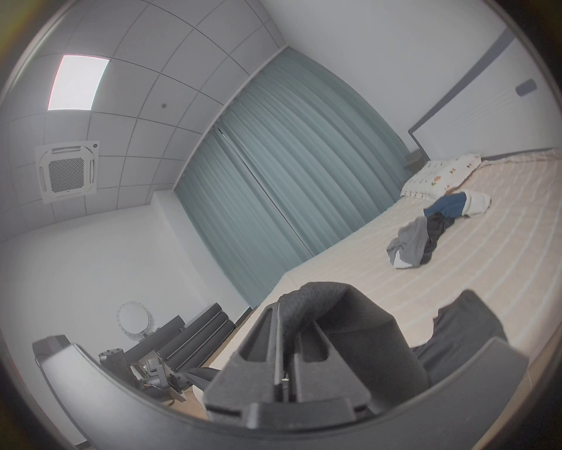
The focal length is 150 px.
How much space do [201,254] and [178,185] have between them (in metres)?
1.517

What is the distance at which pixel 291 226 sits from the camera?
197.2 centimetres

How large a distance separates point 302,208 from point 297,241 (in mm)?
441

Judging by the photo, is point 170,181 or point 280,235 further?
point 170,181

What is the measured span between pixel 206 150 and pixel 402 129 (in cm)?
276.5

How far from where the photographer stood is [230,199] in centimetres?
225.6

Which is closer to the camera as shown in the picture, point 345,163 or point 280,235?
point 345,163

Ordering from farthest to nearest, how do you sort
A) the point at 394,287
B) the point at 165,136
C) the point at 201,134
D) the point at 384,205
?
the point at 201,134, the point at 165,136, the point at 384,205, the point at 394,287

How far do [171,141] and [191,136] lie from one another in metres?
0.341

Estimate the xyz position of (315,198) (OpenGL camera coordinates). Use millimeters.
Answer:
(427, 322, -1786)

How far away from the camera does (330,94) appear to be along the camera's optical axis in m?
1.434

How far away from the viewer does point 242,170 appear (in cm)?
207.6

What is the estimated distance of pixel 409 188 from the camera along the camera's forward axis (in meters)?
0.997

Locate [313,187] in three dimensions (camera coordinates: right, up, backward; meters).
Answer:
(0.395, 0.451, -1.771)

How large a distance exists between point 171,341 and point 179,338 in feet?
0.362

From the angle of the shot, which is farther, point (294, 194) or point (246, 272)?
point (246, 272)

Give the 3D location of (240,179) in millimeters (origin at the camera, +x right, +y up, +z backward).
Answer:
(-579, 661, -2116)

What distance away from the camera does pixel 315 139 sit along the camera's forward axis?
1.634m

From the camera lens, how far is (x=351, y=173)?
157.6 cm

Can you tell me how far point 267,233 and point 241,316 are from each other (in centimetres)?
159.9

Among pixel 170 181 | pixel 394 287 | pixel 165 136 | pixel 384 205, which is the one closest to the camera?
pixel 394 287

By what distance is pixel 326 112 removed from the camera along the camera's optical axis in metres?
1.512

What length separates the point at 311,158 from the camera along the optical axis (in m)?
1.707
